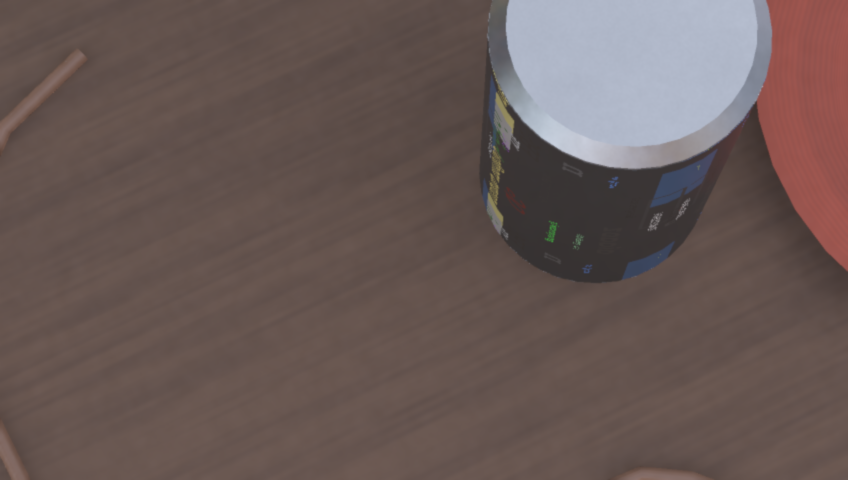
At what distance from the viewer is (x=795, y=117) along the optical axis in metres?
0.55

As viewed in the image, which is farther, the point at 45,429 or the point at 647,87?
the point at 45,429

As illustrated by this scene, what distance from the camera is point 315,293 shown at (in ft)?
1.80

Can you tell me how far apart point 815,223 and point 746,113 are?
109 mm

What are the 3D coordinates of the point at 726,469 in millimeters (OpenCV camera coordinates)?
(85, 65, 534)

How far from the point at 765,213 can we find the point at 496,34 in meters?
0.14

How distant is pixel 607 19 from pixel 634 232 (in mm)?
72

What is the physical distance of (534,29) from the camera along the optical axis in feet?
1.44

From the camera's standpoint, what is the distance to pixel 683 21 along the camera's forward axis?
43.8 cm

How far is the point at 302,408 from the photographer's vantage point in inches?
21.26

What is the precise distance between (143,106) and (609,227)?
0.16m

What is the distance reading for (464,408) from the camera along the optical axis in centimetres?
54.0

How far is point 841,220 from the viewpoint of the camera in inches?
21.20

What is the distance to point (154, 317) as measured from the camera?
0.55 metres

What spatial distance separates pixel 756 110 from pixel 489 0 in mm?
86

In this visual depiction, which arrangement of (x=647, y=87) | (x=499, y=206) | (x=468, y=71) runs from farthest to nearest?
(x=468, y=71) > (x=499, y=206) > (x=647, y=87)

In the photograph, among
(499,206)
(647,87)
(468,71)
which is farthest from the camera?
(468,71)

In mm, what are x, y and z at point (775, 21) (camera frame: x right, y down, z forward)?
(102, -64, 553)

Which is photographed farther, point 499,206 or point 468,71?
point 468,71

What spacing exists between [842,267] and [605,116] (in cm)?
14.5

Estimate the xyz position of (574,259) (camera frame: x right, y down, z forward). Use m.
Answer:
(0.041, 0.005, 0.520)

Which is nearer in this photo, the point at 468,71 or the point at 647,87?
the point at 647,87

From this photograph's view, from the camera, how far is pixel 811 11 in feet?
1.82
